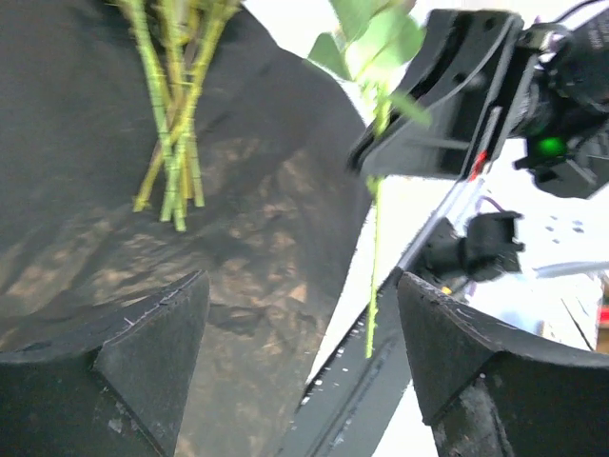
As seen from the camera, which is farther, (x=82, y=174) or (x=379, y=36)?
(x=82, y=174)

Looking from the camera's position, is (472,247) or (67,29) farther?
(472,247)

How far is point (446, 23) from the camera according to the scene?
234 millimetres

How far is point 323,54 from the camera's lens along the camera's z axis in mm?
194

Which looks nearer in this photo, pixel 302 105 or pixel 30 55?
pixel 30 55

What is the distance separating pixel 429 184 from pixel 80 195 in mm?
556

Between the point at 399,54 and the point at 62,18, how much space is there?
0.358 m

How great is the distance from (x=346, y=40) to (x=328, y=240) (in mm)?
335

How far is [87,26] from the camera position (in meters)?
0.375

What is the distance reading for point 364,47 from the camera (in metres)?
0.180

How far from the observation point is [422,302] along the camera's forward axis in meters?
0.117

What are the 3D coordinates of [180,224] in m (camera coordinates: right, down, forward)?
(-0.128, -0.008, 0.379)

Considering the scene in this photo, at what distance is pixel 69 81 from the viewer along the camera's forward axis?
0.351m

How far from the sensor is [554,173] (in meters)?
0.316

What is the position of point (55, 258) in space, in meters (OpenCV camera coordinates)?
(-0.209, 0.022, 0.306)

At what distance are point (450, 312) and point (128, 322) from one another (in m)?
0.083

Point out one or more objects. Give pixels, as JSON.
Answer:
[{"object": "held stem", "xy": [374, 276]}]

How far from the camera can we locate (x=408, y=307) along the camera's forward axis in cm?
13.2
